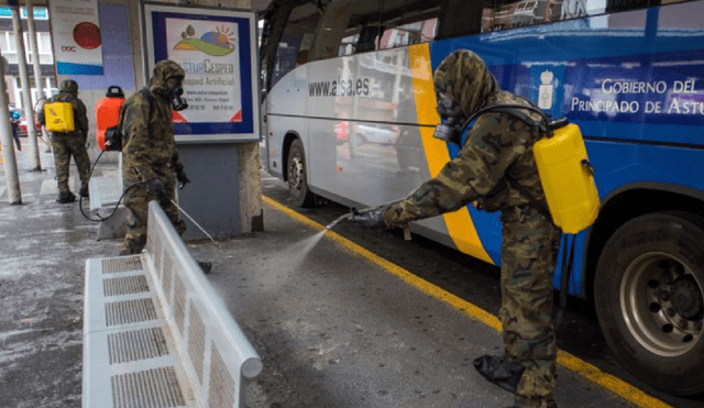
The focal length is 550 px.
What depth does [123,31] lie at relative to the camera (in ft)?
44.4

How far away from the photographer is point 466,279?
5.26m

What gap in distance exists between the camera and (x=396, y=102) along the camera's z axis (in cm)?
558

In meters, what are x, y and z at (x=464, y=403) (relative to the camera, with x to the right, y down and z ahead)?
(0.64, 1.13, 3.14)

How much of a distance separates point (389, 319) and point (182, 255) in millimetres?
1994

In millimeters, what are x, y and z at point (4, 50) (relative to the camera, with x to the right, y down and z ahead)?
(-24643, -10935, 39344)

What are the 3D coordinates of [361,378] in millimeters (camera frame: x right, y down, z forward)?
(58, 1083, 3432)

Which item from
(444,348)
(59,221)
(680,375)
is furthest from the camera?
(59,221)

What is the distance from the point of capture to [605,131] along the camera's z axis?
3.47 metres

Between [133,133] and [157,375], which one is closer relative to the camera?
[157,375]

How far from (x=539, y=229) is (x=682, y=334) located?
1266 millimetres

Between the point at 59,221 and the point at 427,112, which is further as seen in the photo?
the point at 59,221

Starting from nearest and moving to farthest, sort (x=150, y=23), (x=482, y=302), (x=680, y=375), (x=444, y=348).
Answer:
(x=680, y=375)
(x=444, y=348)
(x=482, y=302)
(x=150, y=23)

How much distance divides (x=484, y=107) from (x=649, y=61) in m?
1.13

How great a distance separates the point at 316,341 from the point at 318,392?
0.67 metres

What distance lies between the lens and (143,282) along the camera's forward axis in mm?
3883

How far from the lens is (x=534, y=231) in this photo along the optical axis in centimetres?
277

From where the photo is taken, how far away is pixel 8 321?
4.25 metres

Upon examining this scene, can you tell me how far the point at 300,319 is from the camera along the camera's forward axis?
14.3ft

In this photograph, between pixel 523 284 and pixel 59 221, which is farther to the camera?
pixel 59 221

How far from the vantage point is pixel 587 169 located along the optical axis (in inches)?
104

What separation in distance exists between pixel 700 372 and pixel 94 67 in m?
13.5

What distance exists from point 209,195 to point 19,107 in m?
40.6
